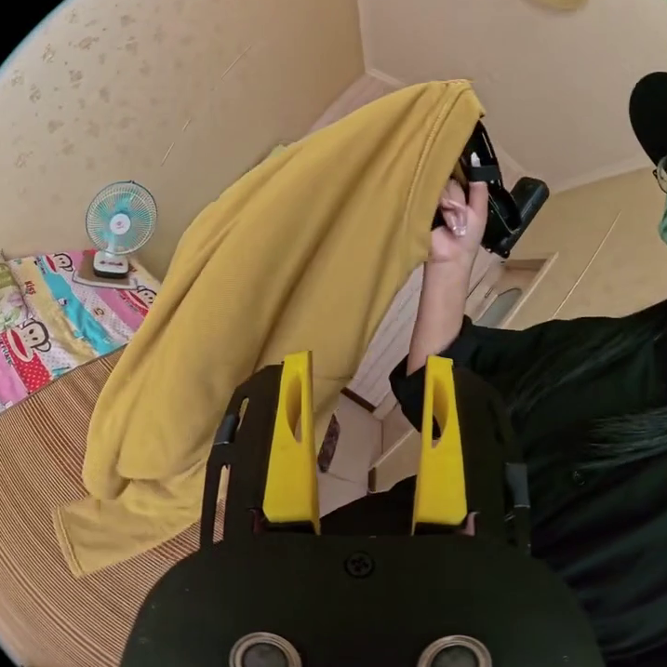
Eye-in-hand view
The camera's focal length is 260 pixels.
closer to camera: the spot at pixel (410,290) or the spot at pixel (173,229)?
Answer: spot at pixel (173,229)
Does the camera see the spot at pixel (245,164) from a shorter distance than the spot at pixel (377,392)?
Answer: yep
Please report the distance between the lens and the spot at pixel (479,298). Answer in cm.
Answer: 267
